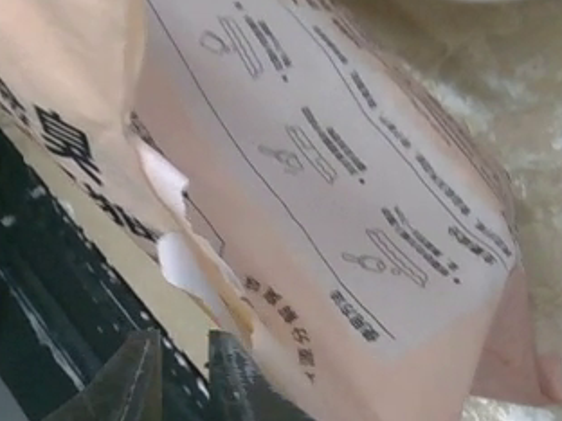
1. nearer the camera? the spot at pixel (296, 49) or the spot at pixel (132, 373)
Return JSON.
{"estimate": "spot at pixel (132, 373)"}
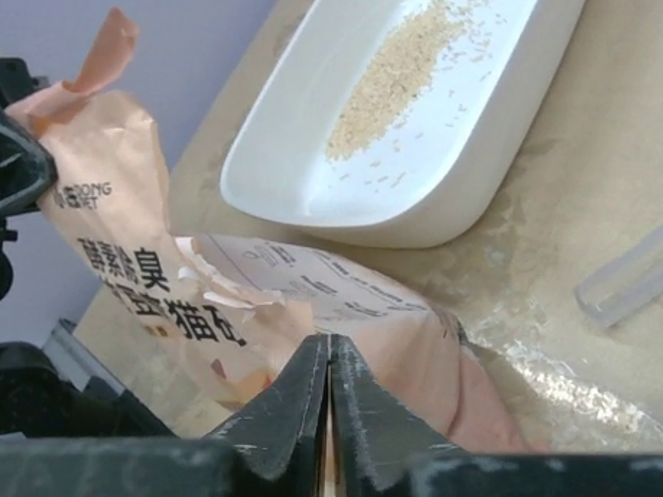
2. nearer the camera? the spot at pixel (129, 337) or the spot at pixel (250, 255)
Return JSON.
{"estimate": "spot at pixel (250, 255)"}
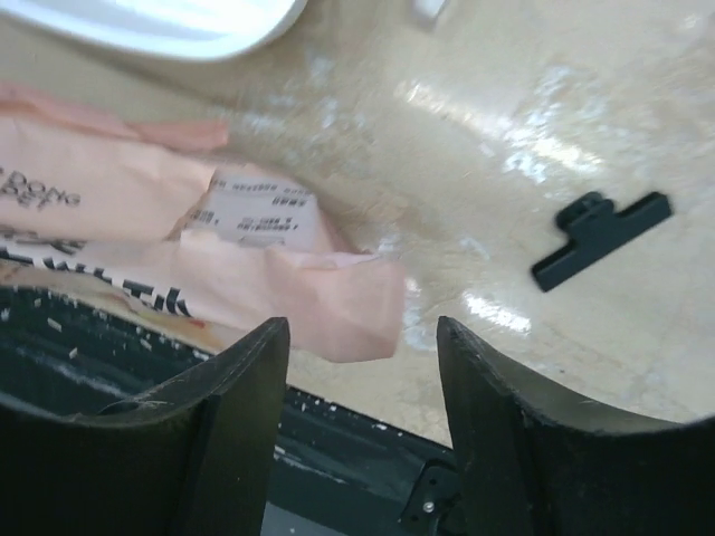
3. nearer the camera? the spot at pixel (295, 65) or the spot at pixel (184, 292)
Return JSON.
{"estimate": "spot at pixel (184, 292)"}
